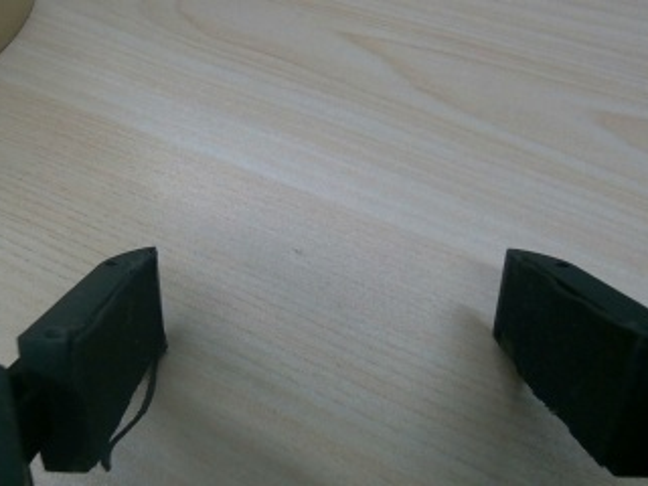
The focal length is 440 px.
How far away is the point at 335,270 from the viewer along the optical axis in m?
0.113

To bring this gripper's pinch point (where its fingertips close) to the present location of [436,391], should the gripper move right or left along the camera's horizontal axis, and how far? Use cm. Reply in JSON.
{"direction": "right", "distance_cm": 2.5}

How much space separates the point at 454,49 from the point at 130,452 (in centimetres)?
15.7

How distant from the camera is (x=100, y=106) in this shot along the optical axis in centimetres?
13.6

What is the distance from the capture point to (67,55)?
14.7cm

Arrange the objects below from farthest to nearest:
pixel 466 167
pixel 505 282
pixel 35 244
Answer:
pixel 466 167, pixel 35 244, pixel 505 282

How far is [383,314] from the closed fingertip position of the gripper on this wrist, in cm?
1.9

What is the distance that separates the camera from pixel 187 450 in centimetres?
9.0

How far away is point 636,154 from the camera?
13.8 cm

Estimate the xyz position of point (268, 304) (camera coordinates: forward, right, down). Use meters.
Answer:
(0.107, -0.014, 0.015)

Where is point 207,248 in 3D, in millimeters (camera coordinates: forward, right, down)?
(114, -31, 1)

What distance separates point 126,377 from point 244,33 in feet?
0.432

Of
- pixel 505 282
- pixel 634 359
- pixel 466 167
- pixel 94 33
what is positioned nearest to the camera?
pixel 634 359

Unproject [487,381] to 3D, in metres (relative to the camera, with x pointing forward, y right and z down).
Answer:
(0.102, 0.036, 0.031)

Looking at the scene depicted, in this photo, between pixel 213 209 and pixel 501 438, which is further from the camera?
pixel 213 209

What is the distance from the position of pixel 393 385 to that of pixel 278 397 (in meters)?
0.026

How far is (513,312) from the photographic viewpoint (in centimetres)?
8.7

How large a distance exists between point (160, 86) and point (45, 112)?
3.7 centimetres

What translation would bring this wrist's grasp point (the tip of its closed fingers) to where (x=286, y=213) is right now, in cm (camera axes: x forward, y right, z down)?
(0.8, -1.0, -1.4)

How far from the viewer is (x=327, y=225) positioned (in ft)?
0.391

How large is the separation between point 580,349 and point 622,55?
13.7 cm

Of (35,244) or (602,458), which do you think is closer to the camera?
(602,458)

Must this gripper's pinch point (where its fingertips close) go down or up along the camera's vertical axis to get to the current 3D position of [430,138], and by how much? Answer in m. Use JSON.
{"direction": "up", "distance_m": 0.038}

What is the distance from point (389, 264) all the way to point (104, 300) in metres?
0.071

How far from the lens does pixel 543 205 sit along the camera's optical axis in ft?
0.416

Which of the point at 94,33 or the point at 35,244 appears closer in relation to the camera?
the point at 35,244

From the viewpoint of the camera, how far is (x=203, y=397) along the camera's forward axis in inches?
3.74
